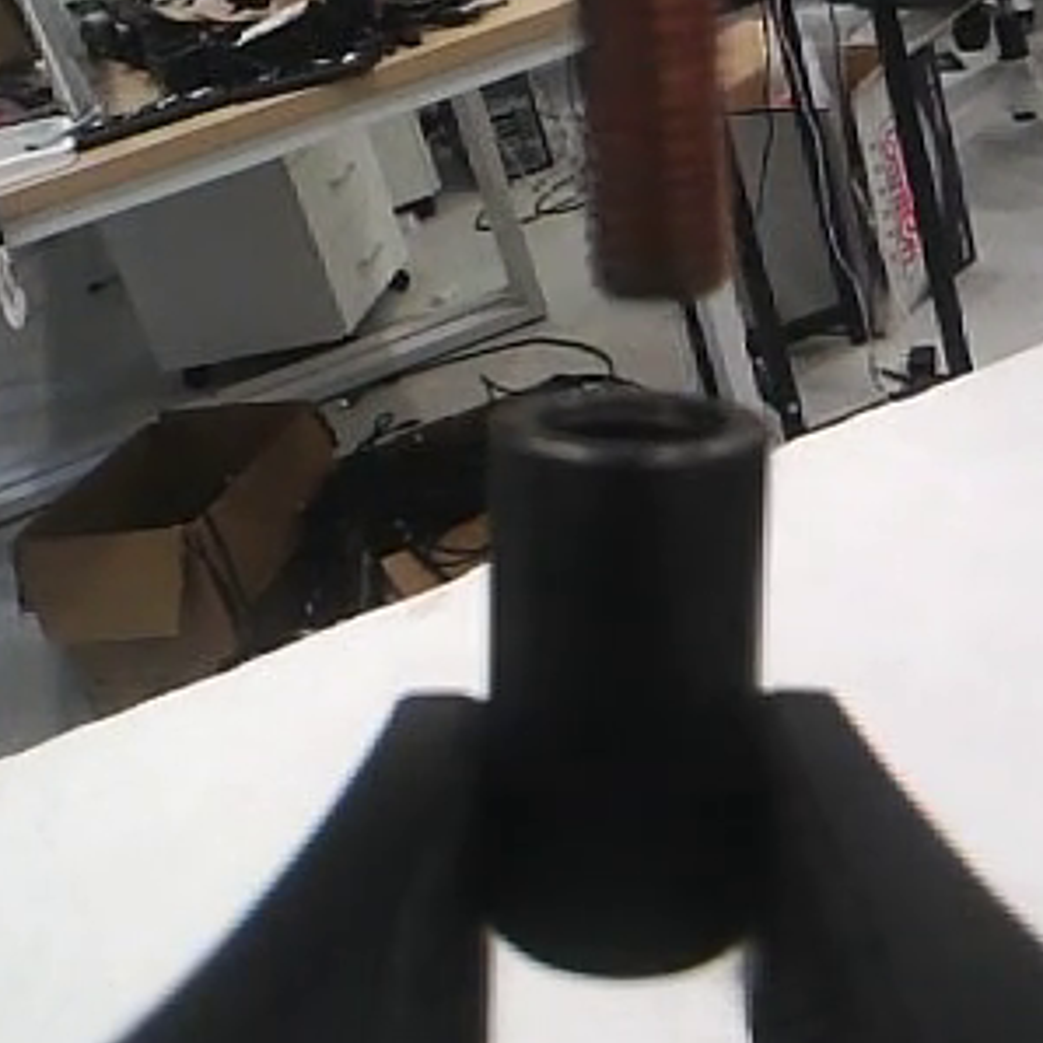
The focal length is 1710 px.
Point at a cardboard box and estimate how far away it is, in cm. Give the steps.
Location: (148, 568)
Opposite edges: (60, 644), (333, 448)
Apparent span = sqrt((333 - 60)^2 + (644 - 448)^2) = 336 px
True span ≈ 40.3 cm
Distance from the camera = focal length * true span / apparent span = 1710 * 40.3 / 336 = 205.1 cm
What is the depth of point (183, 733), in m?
0.66
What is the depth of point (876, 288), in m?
2.53
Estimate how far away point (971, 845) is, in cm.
48.9
